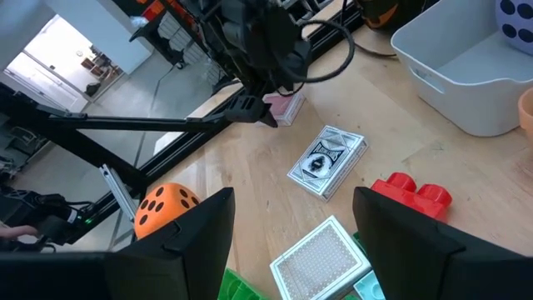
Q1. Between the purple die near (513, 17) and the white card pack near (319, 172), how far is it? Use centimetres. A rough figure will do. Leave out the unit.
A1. 25

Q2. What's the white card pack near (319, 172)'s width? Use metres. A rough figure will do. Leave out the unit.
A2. 0.09

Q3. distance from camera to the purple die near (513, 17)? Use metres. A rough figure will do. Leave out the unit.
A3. 0.27

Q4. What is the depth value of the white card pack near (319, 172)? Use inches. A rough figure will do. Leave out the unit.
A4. 13

